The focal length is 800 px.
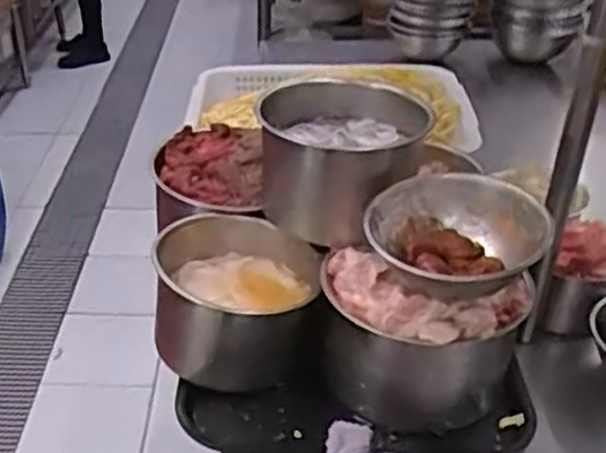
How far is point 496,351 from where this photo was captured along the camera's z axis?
30.63 inches

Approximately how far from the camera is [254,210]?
88.3 cm

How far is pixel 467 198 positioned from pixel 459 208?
1.2 cm

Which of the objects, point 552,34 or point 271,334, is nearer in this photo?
point 271,334

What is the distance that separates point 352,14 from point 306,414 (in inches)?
77.63

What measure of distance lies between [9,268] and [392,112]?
6.266ft

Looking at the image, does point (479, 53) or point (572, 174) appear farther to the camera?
point (479, 53)

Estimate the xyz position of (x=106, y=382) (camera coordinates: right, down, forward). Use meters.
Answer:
(-0.508, 0.403, 2.024)

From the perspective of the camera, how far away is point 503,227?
76.1 centimetres

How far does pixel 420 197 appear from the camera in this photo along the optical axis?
2.549ft

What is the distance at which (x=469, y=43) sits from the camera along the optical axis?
1.607 m

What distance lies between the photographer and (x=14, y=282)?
238.4 cm

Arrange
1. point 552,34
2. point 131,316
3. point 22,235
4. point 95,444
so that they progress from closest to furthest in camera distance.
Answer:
point 552,34 < point 95,444 < point 131,316 < point 22,235

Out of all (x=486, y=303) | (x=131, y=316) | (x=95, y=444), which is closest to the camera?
(x=486, y=303)

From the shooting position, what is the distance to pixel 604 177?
5.526 feet

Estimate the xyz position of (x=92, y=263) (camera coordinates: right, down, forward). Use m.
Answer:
(-0.670, 0.117, 2.507)

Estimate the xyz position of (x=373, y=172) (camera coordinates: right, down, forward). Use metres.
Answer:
(0.067, -0.051, 0.781)

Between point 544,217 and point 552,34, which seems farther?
point 552,34

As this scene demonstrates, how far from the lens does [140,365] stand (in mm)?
2067

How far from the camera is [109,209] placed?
2706 mm

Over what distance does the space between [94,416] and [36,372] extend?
241 millimetres

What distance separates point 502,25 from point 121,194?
5.018 feet

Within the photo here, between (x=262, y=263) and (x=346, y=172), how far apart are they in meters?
0.156
